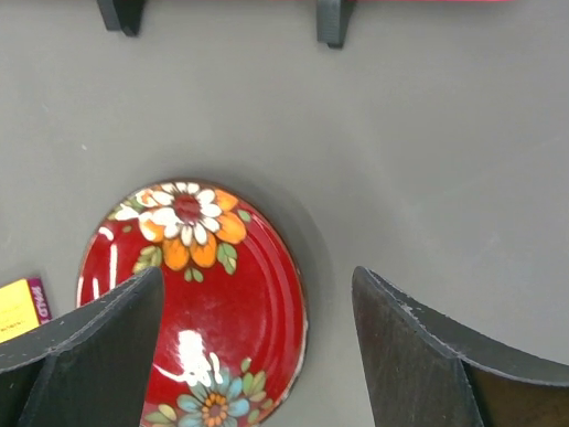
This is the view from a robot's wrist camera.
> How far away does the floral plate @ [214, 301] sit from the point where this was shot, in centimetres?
25.9
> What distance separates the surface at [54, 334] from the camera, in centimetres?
8.5
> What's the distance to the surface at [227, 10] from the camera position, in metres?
0.273
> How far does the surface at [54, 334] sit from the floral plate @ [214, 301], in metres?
0.176
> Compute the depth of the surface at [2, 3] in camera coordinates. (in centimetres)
32.7
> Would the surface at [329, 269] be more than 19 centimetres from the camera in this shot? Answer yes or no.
yes
